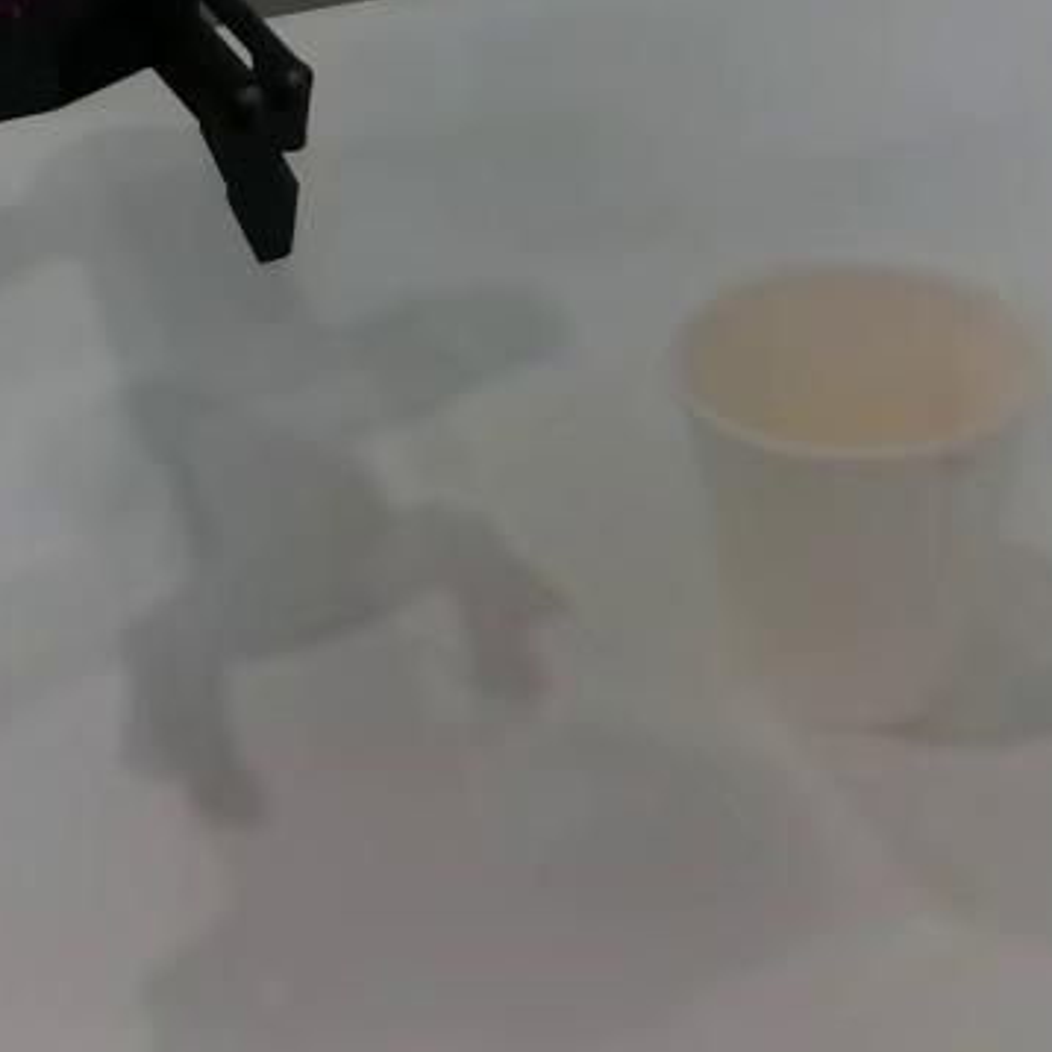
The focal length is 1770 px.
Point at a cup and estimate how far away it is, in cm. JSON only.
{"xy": [856, 398], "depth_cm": 40.7}
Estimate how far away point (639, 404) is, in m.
0.511
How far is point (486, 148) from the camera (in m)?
0.647
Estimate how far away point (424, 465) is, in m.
0.496
